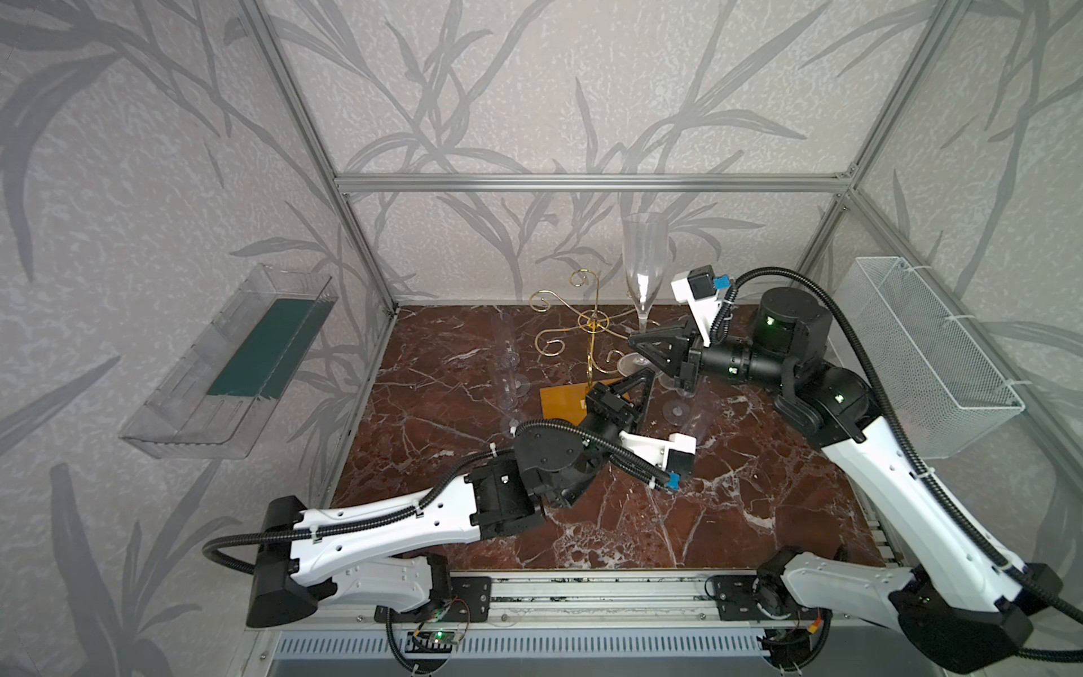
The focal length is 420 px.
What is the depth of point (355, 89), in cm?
83.3
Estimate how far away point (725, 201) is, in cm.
104.1
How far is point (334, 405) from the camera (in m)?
1.005
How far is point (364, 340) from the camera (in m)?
1.147
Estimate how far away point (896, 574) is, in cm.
50.2
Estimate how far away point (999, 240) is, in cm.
66.5
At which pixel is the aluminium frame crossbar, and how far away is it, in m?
(824, 181), 0.960 m
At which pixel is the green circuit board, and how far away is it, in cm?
(447, 637), 71.5 cm
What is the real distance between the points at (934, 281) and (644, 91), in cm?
65.6
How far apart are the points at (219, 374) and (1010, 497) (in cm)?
126.1
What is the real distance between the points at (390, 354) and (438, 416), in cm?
25.6
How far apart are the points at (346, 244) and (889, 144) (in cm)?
127.0
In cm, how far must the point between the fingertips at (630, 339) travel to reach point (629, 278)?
9.2
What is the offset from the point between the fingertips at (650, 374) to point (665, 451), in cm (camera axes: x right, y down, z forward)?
0.3, 8.4, -8.2
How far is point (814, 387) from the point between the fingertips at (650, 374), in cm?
19.6
